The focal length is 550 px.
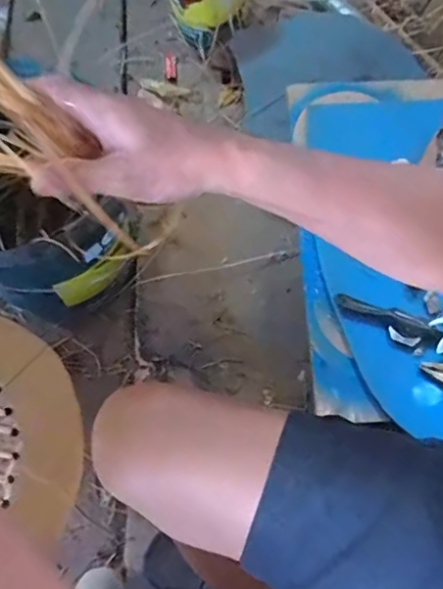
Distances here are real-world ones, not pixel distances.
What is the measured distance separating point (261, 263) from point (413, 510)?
0.631m

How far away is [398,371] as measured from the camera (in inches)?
28.81

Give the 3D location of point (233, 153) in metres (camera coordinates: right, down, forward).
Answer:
(0.008, -0.095, 0.366)

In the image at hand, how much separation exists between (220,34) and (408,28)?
15.67 inches

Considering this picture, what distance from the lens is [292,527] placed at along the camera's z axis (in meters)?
0.417

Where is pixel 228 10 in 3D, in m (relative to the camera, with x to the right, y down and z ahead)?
(0.016, -0.612, 1.169)

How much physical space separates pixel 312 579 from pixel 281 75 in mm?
957

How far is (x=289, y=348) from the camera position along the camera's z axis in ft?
3.115

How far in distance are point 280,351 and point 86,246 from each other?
1.224 feet

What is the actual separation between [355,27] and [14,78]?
0.919 metres

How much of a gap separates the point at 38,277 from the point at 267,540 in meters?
0.576

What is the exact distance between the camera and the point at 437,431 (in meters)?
0.709

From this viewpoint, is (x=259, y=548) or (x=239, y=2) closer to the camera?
(x=259, y=548)

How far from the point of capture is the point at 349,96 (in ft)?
2.752

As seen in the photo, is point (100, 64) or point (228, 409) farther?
point (100, 64)

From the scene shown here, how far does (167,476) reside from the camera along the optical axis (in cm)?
41.8

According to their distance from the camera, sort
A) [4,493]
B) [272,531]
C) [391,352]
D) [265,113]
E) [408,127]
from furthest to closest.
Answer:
[265,113] → [408,127] → [391,352] → [272,531] → [4,493]

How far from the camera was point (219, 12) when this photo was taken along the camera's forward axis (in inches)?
45.39

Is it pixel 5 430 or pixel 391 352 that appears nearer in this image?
pixel 5 430

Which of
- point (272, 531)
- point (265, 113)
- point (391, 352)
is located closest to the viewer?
point (272, 531)

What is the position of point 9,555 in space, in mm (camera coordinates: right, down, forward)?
(-76, 93, 198)

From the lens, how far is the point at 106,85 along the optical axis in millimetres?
1179

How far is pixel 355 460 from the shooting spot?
43.5 cm
